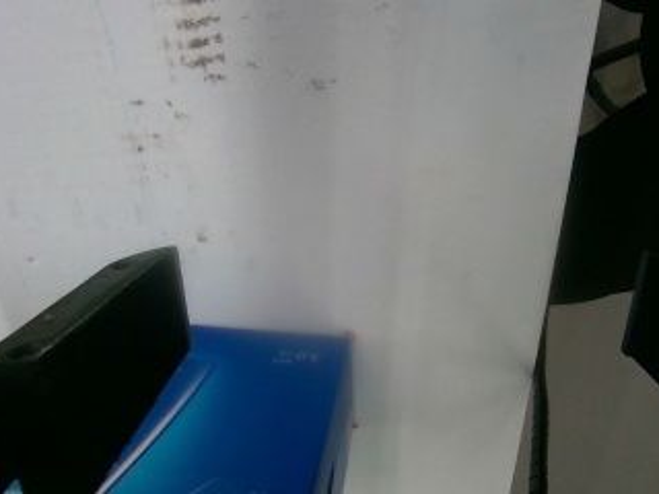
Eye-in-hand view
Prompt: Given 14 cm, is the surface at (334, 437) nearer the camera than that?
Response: no

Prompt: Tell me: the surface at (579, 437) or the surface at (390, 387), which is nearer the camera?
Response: the surface at (390, 387)

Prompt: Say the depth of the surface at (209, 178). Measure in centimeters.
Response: around 32.4 cm

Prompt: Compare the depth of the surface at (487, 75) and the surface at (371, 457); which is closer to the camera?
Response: the surface at (487, 75)

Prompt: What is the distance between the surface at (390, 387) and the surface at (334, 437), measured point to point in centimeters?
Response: around 8.9 cm

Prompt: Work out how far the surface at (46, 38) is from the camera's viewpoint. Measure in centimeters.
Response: around 30.5 cm

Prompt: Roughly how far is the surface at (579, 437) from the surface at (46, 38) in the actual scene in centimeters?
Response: around 134.2 cm

